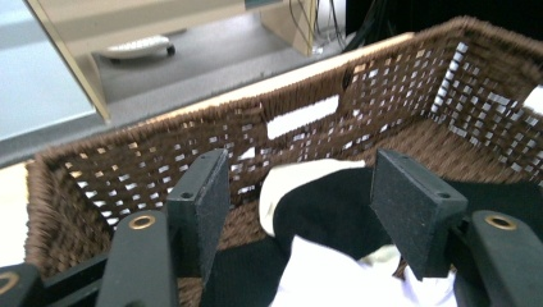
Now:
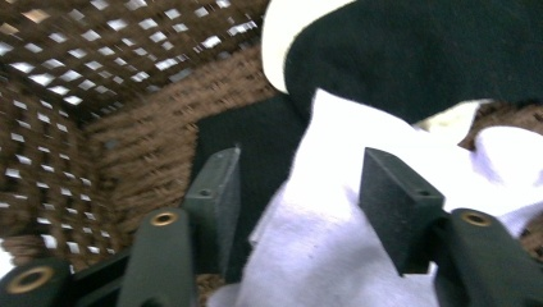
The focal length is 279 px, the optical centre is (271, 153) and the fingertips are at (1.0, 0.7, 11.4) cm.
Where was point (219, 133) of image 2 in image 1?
[226, 264]
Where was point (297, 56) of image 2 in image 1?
[282, 212]
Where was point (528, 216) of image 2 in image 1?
out of view
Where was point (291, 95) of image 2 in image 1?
[277, 237]
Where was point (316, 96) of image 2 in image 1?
[294, 239]
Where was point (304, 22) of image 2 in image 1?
[286, 189]
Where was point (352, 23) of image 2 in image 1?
[316, 193]
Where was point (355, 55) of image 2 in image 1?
[318, 213]
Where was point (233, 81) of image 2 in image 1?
[237, 226]
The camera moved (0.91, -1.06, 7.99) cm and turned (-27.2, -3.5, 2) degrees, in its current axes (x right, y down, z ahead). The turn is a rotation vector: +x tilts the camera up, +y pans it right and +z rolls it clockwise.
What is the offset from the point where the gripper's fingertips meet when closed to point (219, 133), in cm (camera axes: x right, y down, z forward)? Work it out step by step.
In image 1: (226, 264)
Lens distortion: small
Without the rotation = (226, 264) rotated by (27.2, 3.5, -2) degrees = (247, 127)
Shift in x = 247 - 219 = 28 px
Pixels from centre = 247 - 271 = -24 px
Depth = (focal length · move right - pixels from centre · move ahead) / shift = (279 · 0.91 - (-24) · 7.99) / 28 = (253.89 - (-191.76)) / 28 = 445.65 / 28 = 15.9 cm
Right of the camera = (x - centre x) · depth / focal length = (219 - 271) · 15.9 / 279 = -3.0 cm
Down from the camera = (y - centre y) · depth / focal length = (133 - 153) · 15.9 / 279 = -1.1 cm
Offset = (right, down, depth) - fingertips = (-3.0, -1.1, 15.9) - (1.0, 0.7, 11.4) = (-4.0, -1.8, 4.5) cm
Would the fingertips close on that exact spot? no
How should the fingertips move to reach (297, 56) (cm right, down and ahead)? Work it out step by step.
In image 1: (282, 212)
Lens distortion: small
Without the rotation = (282, 212) rotated by (27.2, 3.5, -2) degrees = (299, 76)
Shift in y = 76 - 56 = 20 px
Pixels from centre = 76 - 153 = -77 px
Depth = (focal length · move down - pixels from centre · move ahead) / shift = (279 · (-1.06) - (-77) · 7.99) / 20 = (-295.74 - (-615.23)) / 20 = 319.49 / 20 = 16.0 cm
Right of the camera = (x - centre x) · depth / focal length = (297 - 271) · 16.0 / 279 = 1.5 cm
Down from the camera = (y - centre y) · depth / focal length = (56 - 153) · 16.0 / 279 = -5.6 cm
Offset = (right, down, depth) - fingertips = (1.5, -5.6, 16.0) - (1.0, 0.7, 11.4) = (0.5, -6.3, 4.6) cm
Would the fingertips close on that exact spot? no
